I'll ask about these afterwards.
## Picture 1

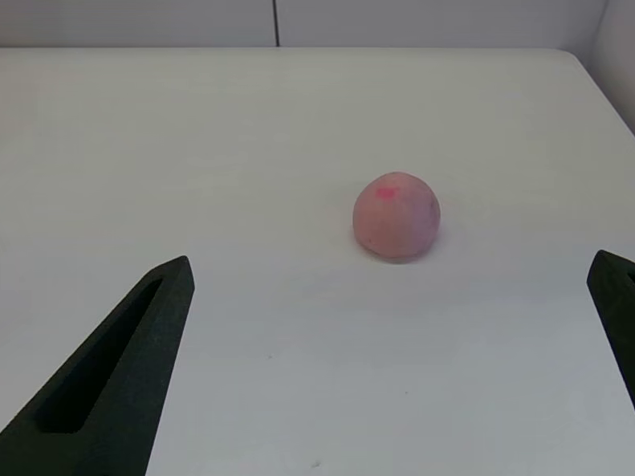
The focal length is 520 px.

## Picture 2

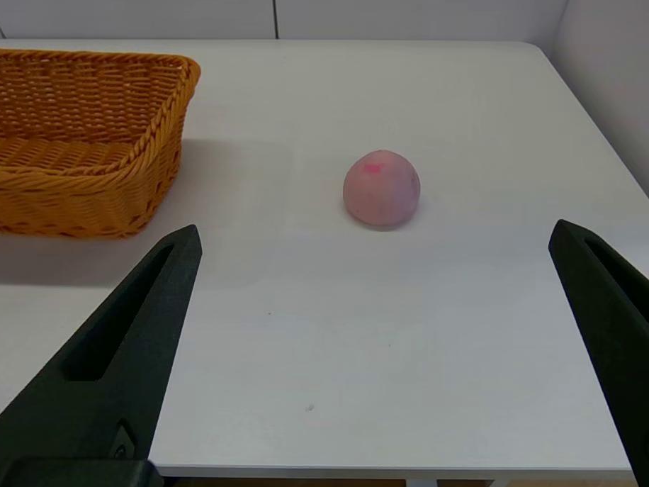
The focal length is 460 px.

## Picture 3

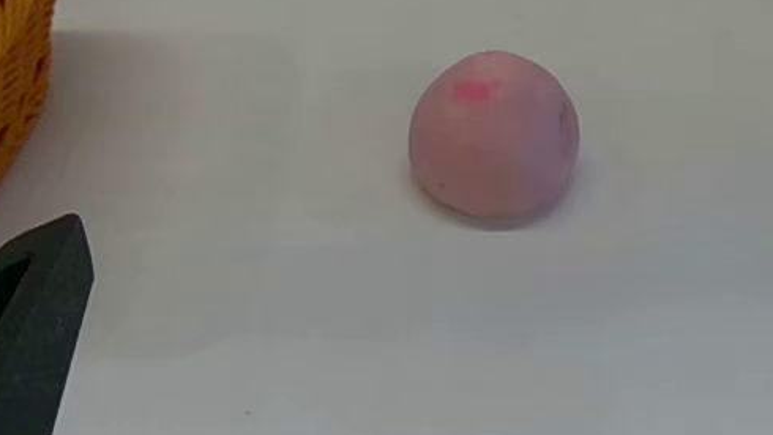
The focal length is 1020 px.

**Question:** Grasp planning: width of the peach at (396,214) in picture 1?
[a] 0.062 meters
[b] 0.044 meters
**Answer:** [a] 0.062 meters

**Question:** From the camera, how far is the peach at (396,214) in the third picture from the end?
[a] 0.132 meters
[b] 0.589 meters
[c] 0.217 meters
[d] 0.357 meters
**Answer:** [d] 0.357 meters

